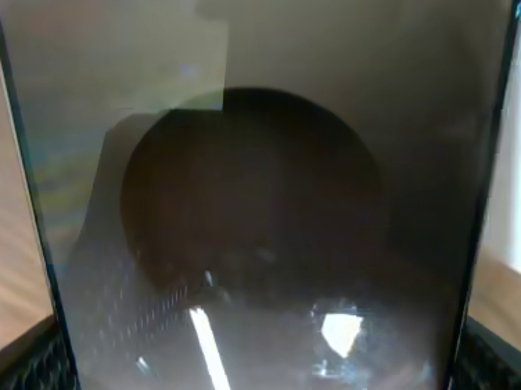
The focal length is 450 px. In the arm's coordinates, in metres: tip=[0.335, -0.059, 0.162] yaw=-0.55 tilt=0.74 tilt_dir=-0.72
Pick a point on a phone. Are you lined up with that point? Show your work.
Phone: at (257, 72)
Where the gripper would land if it went straight down: (266, 340)
Error right in the picture ≈ 0.007 m
Error up in the picture ≈ 0.054 m
Picture right, in the arm's axes = (cos(yaw), sin(yaw)) = (cos(-0.55), sin(-0.55)) = (0.853, -0.523)
Picture up, in the arm's axes = (-sin(yaw), cos(yaw)) = (0.523, 0.853)
Move = error right · picture right + error up · picture up = 0.007 · (0.853, -0.523) + 0.054 · (0.523, 0.853) = (0.034, 0.042) m
Target = tip + move = (0.335, -0.059) + (0.034, 0.042) = (0.369, -0.017) m
Distance to move = √(0.034² + 0.042²) = 0.054 m
Lined up (within 0.02 m)? 0.054 ≥ 0.02, so no
